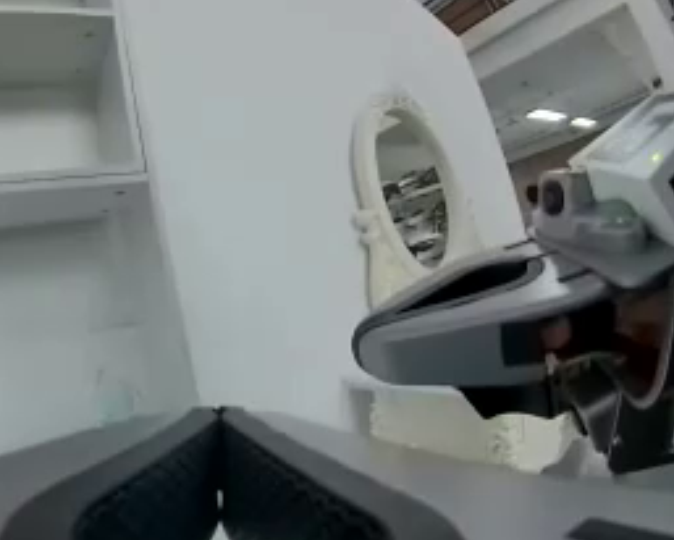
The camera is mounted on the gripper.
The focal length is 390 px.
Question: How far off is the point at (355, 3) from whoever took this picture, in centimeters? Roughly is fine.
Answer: 149 centimeters from the camera.

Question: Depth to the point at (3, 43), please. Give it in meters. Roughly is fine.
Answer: It's about 0.46 meters away.

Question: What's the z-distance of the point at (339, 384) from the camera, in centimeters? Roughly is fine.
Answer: Looks like 112 centimeters.

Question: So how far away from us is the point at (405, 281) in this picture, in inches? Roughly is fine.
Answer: It's 50 inches away.

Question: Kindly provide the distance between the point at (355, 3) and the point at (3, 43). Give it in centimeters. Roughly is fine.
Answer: ~142 centimeters

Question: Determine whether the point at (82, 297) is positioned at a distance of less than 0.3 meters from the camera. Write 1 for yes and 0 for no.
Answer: 0

